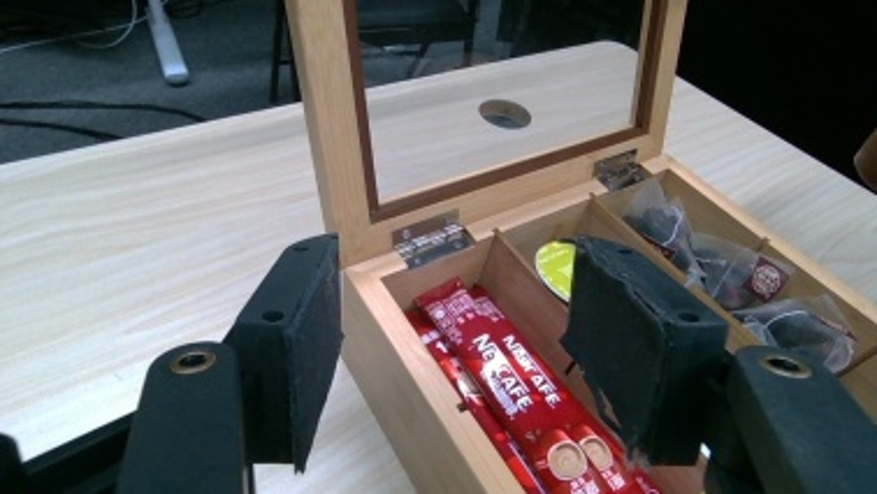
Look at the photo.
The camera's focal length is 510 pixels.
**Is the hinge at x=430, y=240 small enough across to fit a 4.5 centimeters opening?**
Yep.

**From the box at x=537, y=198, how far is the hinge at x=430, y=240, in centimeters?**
7.0

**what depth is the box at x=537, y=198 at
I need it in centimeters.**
27.4

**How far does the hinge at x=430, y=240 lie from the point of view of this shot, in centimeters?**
24.4

